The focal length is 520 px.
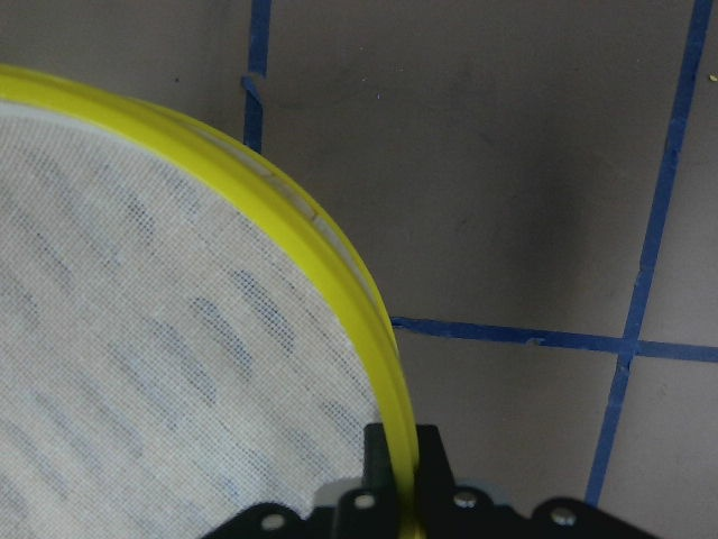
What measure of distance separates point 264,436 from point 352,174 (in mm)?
172

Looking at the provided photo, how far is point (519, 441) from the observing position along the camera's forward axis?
33.4cm

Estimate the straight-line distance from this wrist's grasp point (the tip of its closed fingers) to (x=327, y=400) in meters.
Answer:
0.03

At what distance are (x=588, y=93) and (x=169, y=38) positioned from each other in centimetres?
22.9

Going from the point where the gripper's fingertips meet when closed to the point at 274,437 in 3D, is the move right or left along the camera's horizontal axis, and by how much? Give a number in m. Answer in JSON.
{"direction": "left", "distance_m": 0.038}

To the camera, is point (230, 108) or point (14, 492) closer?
point (14, 492)

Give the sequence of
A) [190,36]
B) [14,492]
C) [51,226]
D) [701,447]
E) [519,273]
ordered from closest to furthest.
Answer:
[51,226], [14,492], [190,36], [519,273], [701,447]

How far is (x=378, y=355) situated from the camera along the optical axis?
0.12m

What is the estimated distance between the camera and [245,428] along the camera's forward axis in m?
0.16

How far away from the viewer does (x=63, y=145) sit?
129 millimetres

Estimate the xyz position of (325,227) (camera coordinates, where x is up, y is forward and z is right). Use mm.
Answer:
(10, 129, -9)

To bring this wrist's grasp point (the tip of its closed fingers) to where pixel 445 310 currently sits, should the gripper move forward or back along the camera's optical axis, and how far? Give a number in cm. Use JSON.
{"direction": "forward", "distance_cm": 15.3}

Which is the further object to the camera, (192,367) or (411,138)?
(411,138)

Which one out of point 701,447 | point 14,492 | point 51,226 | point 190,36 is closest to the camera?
point 51,226

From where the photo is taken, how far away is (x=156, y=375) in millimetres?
157

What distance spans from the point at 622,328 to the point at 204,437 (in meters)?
0.26

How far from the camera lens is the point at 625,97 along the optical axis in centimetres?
28.8

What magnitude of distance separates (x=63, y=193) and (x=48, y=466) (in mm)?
89

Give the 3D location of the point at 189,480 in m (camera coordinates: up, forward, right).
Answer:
(-0.066, 0.164, -0.054)

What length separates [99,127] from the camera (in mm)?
112

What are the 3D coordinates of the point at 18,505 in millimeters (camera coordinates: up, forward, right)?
(-76, 167, -111)

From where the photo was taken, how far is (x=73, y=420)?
0.528ft

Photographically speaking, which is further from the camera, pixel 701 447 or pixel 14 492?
pixel 701 447

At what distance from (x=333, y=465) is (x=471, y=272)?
17.7 centimetres

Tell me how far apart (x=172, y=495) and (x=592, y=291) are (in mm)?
254

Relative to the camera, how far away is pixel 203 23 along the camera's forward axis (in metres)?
0.28

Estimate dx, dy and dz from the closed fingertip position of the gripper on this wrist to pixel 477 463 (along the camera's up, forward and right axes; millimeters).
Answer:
(-67, 177, 63)
